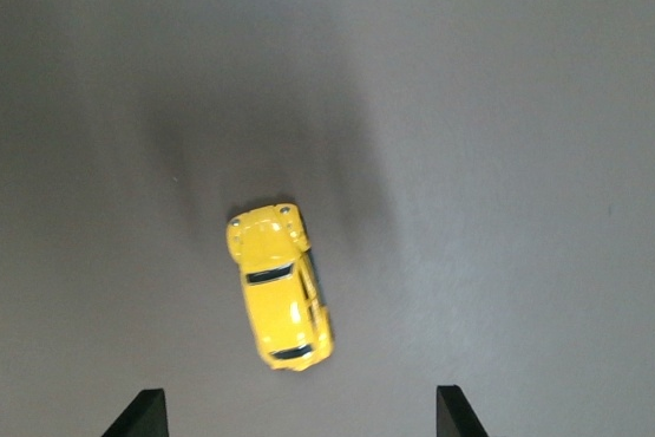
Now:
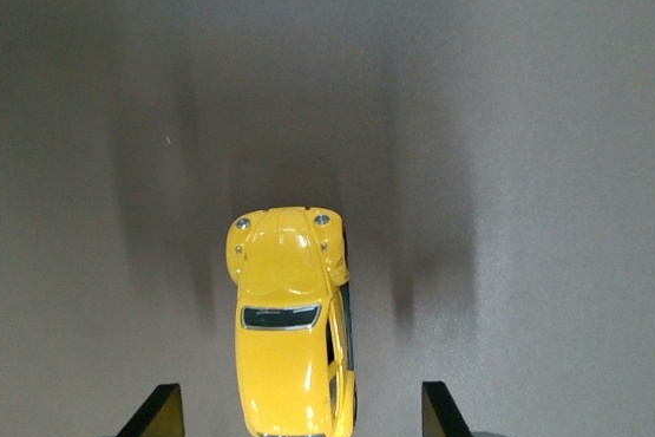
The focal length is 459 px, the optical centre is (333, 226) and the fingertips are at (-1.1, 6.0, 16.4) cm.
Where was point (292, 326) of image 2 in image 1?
[277, 277]
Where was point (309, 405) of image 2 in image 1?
[299, 331]
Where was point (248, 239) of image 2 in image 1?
[240, 231]
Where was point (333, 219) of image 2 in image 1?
[292, 208]
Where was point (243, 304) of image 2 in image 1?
[245, 272]
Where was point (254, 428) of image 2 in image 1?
[263, 349]
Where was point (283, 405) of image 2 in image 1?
[282, 330]
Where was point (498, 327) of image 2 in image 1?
[414, 260]
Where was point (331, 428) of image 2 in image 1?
[316, 340]
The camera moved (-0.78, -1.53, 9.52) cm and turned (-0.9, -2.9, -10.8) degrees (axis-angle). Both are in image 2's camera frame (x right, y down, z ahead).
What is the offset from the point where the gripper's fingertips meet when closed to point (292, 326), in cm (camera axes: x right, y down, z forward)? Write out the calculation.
Same point in image 1: (277, 277)
Lens distortion: small
Corrected for the turn = (277, 277) rotated by (0.9, 2.9, 10.8) degrees = (293, 260)
Shift in y = 260 - 326 = -66 px
Pixels from centre = 260 - 226 = 34 px
Depth = (focal length × move down - pixels from centre × move ahead) / shift = (459 × (-1.53) - 34 × 9.52) / (-66) = (-702.27 - 323.68) / (-66) = -1025.95 / (-66) = 15.5 cm
Right of the camera = (x - centre x) × depth / focal length = (292 - 333) × 15.5 / 459 = -1.4 cm
Down from the camera = (y - centre y) × depth / focal length = (326 - 226) × 15.5 / 459 = 3.4 cm
From the fingertips = (right, down, depth) - fingertips = (-1.4, 3.4, 15.5) - (-1.1, 6.0, 16.4) = (-0.3, -2.6, -0.9) cm
Between the fingers? no
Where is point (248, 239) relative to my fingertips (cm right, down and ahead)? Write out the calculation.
Same point in image 1: (240, 231)
Lens distortion: small
Corrected for the turn = (240, 231) rotated by (0.9, 2.9, 10.8) degrees = (265, 209)
Shift in y = 209 - 239 = -30 px
Pixels from centre = 209 - 226 = -17 px
Depth = (focal length × move down - pixels from centre × move ahead) / shift = (459 × (-1.53) - (-17) × 9.52) / (-30) = (-702.27 - (-161.84)) / (-30) = -540.43 / (-30) = 18.0 cm
Right of the camera = (x - centre x) × depth / focal length = (248 - 333) × 18.0 / 459 = -3.3 cm
Down from the camera = (y - centre y) × depth / focal length = (239 - 226) × 18.0 / 459 = 0.5 cm
From the fingertips = (right, down, depth) - fingertips = (-3.3, 0.5, 18.0) - (-1.1, 6.0, 16.4) = (-2.2, -5.5, 1.6) cm
Between the fingers? no
